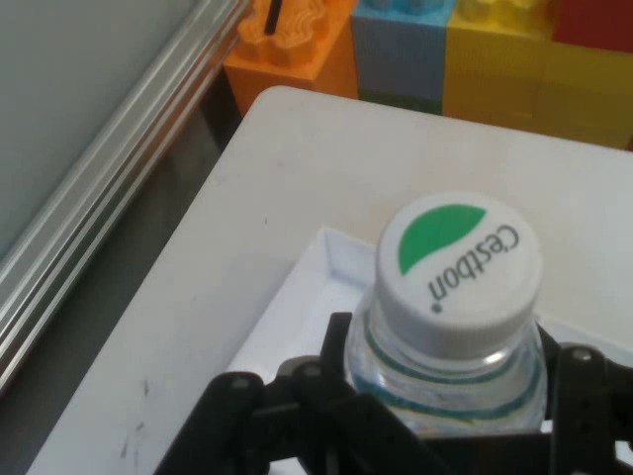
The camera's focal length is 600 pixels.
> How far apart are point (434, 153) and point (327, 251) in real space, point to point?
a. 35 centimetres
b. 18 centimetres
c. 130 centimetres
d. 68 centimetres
b.
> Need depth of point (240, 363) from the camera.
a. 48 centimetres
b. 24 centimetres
a.
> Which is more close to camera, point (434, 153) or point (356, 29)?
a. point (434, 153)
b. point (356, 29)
a.
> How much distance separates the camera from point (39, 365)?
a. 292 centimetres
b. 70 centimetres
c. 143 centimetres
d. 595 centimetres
b.
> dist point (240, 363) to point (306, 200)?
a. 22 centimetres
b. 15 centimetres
a.
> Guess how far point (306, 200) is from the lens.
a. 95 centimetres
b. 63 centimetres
b.
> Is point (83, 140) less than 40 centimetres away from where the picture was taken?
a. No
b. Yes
a.
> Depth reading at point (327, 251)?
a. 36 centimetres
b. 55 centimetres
b.
